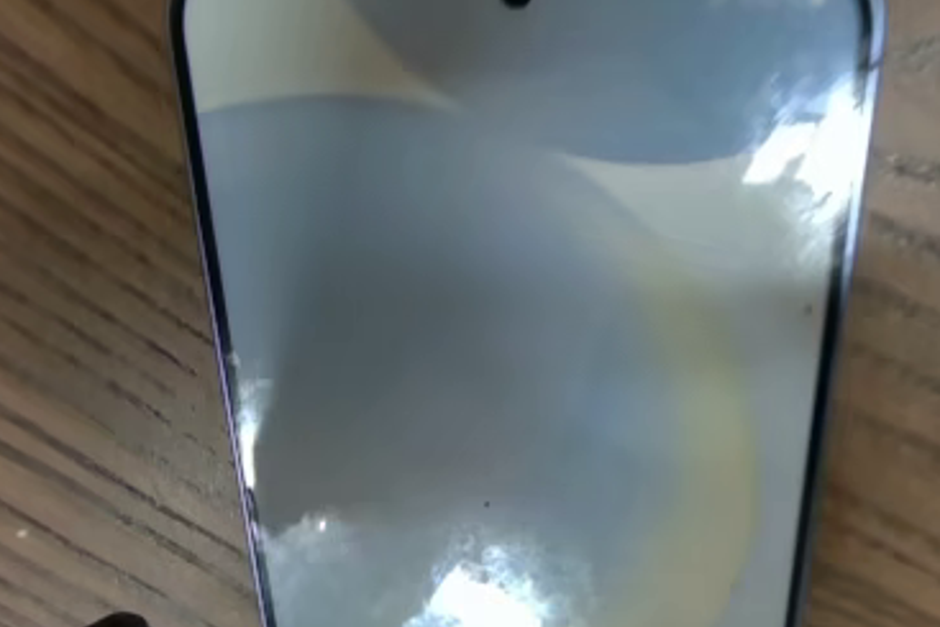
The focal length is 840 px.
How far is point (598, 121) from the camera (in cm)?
9.1
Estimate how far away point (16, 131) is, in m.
0.100
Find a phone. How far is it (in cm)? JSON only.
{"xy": [528, 134], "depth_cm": 9.2}
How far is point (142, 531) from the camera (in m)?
0.121
